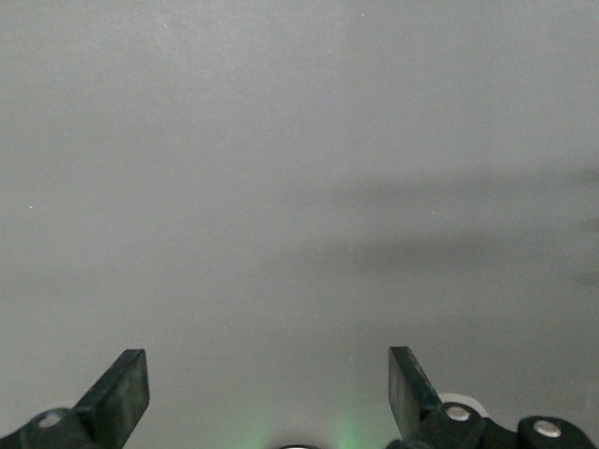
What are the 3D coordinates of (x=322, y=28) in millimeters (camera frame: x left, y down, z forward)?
(-26, -226, 472)

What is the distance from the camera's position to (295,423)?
0.651 meters

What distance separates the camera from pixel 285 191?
53.4cm

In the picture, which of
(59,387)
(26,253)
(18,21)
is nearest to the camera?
(18,21)

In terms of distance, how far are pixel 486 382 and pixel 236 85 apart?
55.2 cm

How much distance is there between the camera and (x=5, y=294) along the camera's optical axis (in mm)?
590

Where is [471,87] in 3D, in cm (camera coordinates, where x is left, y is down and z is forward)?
(-20.5, -16.3, 49.0)

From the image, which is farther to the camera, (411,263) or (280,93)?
(411,263)

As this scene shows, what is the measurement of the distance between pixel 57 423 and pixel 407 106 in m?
0.479

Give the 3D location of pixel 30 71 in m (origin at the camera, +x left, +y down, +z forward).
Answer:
(0.328, -0.186, 0.493)

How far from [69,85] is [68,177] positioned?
0.382ft

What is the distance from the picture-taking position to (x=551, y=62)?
480mm

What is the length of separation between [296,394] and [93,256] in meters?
0.361

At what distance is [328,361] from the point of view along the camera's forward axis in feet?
2.015

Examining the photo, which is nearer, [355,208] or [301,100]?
[301,100]

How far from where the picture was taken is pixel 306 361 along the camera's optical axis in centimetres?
61.5

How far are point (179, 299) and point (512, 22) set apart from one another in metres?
0.546

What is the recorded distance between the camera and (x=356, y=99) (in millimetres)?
496

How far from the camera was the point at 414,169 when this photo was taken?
1.714 ft

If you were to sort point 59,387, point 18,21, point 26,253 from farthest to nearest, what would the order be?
point 59,387
point 26,253
point 18,21

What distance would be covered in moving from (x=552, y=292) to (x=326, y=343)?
323mm

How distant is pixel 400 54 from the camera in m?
0.480
